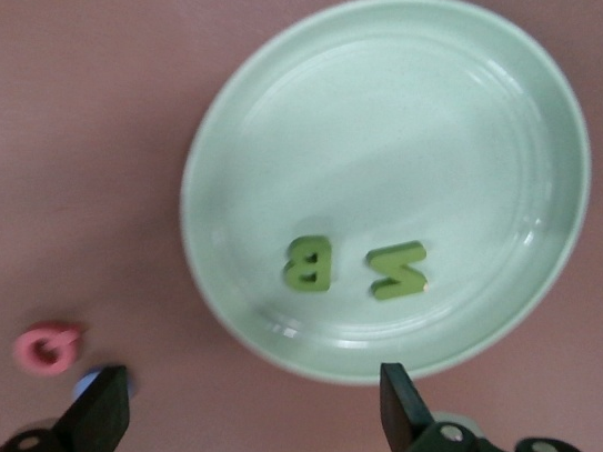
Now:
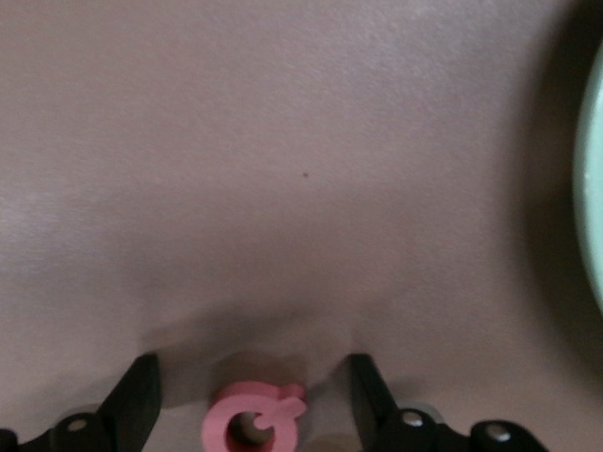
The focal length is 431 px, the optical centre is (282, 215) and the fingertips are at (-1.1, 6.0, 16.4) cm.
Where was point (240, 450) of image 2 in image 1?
[37, 360]
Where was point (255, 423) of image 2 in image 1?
[47, 345]
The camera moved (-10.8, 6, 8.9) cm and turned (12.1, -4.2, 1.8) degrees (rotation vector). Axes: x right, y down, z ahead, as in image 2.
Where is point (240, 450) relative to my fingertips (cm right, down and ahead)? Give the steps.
Match in image 1: (37, 360)
Lens distortion: small
Corrected for the turn = (37, 360) rotated by (-12.1, 4.2, -1.8) degrees = (62, 470)
Disparity in x = 62 - 240 = -178 px
Pixels from centre = 62 - 282 = -220 px
Depth = (focal length · move right - pixels from centre · move ahead) / disparity = (431 · (-10.8) - (-220) · 8.9) / (-178) = (-4654.8 - (-1958)) / (-178) = -2696.8 / (-178) = 15.2 cm
Right of the camera = (x - centre x) · depth / focal length = (240 - 282) · 15.2 / 431 = -1.5 cm
Down from the camera = (y - centre y) · depth / focal length = (450 - 215) · 15.2 / 431 = 8.3 cm
Offset = (right, down, depth) - fingertips = (-1.5, 8.3, 15.2) - (-1.1, 6.0, 16.4) = (-0.4, 2.3, -1.2) cm
If I closed now, would that point be between the fingertips? no
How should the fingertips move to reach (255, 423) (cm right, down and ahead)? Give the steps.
Match in image 1: (47, 345)
Lens distortion: small
Corrected for the turn = (47, 345) rotated by (-12.1, 4.2, -1.8) degrees = (73, 453)
Disparity in x = 73 - 255 = -182 px
Pixels from centre = 73 - 282 = -209 px
Depth = (focal length · move right - pixels from centre · move ahead) / disparity = (431 · (-10.8) - (-209) · 8.9) / (-182) = (-4654.8 - (-1860.1)) / (-182) = -2794.7 / (-182) = 15.4 cm
Right of the camera = (x - centre x) · depth / focal length = (255 - 282) · 15.4 / 431 = -1.0 cm
Down from the camera = (y - centre y) · depth / focal length = (423 - 215) · 15.4 / 431 = 7.4 cm
Offset = (right, down, depth) - fingertips = (-1.0, 7.4, 15.4) - (-1.1, 6.0, 16.4) = (0.1, 1.4, -1.0) cm
If I closed now, would that point be between the fingertips? maybe
